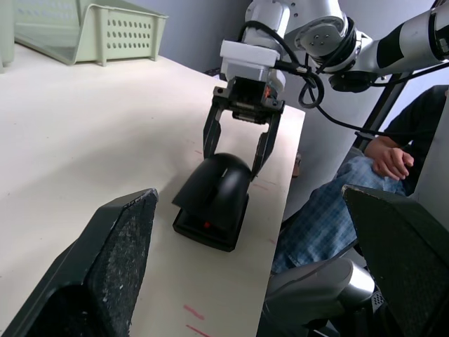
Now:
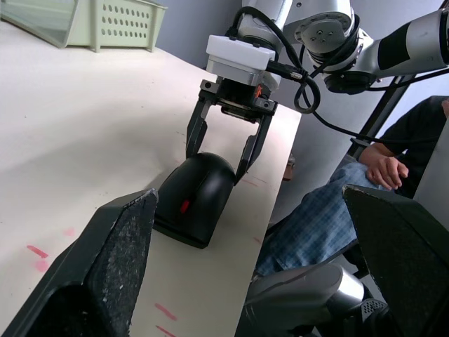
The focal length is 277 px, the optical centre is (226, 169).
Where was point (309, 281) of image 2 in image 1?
[322, 276]
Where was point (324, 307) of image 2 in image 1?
[336, 301]
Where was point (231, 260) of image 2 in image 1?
[248, 262]
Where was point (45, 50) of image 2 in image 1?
[56, 68]
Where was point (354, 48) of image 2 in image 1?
[352, 50]
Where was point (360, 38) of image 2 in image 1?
[357, 40]
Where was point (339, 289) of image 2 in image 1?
[350, 283]
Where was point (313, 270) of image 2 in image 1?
[324, 266]
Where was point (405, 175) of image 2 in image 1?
[411, 164]
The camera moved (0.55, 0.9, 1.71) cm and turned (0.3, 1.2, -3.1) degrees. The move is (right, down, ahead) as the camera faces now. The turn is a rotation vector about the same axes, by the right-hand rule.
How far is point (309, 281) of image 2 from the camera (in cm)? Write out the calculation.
Same point in image 1: (322, 276)
Lens distortion: small
Without the rotation = (322, 276) rotated by (-0.3, -1.2, 3.1) degrees = (310, 282)
Parallax in x = 310 - 309 = 1 px, too small to triangulate
Estimated depth ≈ 42.9 cm
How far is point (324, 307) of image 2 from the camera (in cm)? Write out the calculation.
Same point in image 1: (336, 301)
Lens distortion: small
Without the rotation = (336, 301) rotated by (-0.3, -1.2, 3.1) degrees = (322, 307)
Parallax in x = 322 - 324 = -2 px, too small to triangulate
Estimated depth ≈ 38.8 cm
